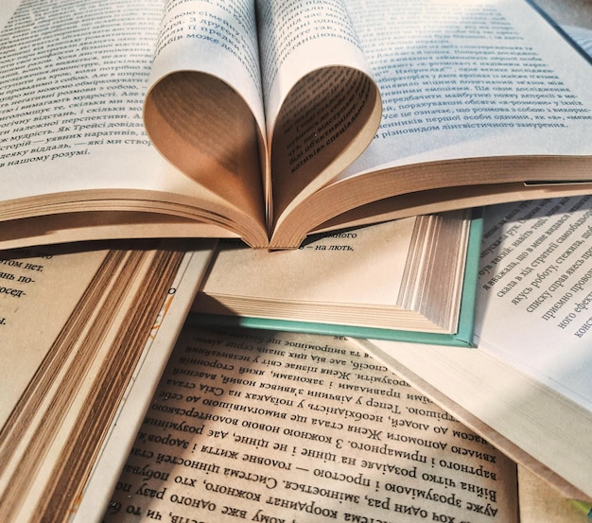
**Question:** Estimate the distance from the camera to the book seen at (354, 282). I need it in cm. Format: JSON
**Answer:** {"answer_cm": 28.3}

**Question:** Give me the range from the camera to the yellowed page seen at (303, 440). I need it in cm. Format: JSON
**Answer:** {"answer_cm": 26.6}

